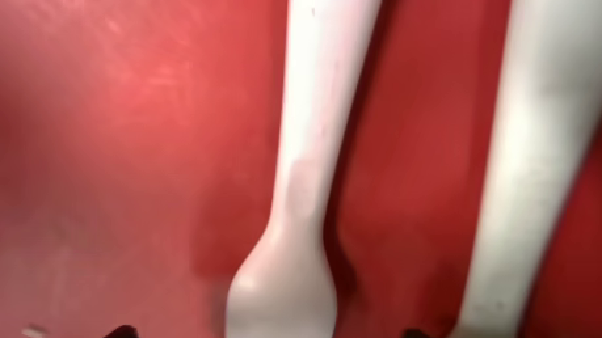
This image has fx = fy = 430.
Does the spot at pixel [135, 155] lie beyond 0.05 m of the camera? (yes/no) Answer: yes
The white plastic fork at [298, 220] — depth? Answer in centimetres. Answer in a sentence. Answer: The distance between the lens and the white plastic fork at [298, 220] is 10 cm.
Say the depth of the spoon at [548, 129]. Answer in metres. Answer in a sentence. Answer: In camera coordinates, the spoon at [548, 129] has a depth of 0.08 m.
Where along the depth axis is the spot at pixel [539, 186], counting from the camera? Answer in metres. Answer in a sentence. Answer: The camera sees the spot at pixel [539, 186] at a depth of 0.09 m.
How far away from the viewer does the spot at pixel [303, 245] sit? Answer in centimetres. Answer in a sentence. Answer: The camera is separated from the spot at pixel [303, 245] by 10 cm.
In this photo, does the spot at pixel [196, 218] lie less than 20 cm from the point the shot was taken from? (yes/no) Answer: yes
